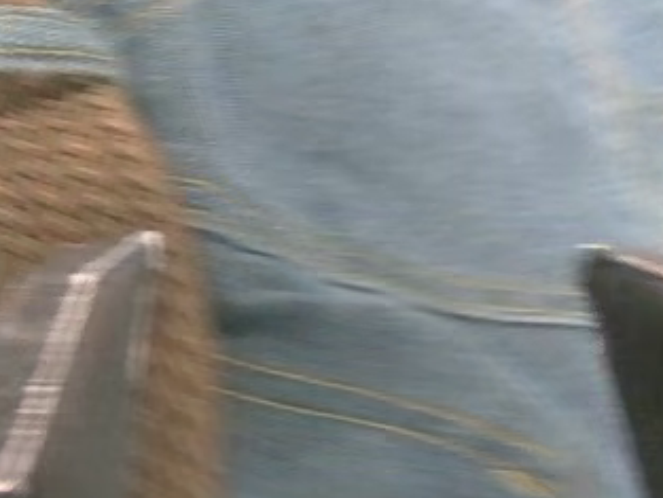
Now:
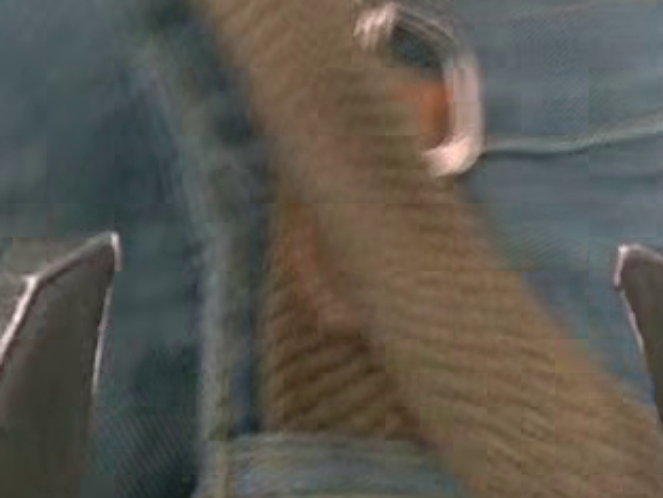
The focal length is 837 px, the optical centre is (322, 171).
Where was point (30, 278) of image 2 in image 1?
on the gripper
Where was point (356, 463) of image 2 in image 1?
out of view
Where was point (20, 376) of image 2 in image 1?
on the gripper
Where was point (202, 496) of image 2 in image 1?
out of view
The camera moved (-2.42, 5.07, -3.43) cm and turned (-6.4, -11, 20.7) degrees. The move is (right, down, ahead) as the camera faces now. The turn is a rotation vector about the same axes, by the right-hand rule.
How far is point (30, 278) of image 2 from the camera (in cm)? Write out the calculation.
Match in image 1: it moves with the camera, so can't triangulate
Depth ≈ 8.0 cm
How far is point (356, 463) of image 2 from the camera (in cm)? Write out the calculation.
Match in image 1: out of view, so can't triangulate
Depth ≈ 12.7 cm
